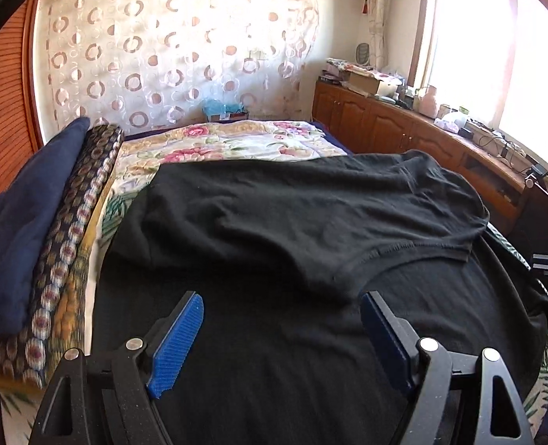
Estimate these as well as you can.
<question>What's the distance between point (368, 136) and point (79, 177)? (in inches)</question>
<answer>64.2</answer>
<question>Nearer to camera: point (310, 73), or point (368, 136)?</question>
<answer>point (368, 136)</answer>
<question>How much distance separates the camera from point (129, 171)? (in inches)</question>
<answer>31.4</answer>
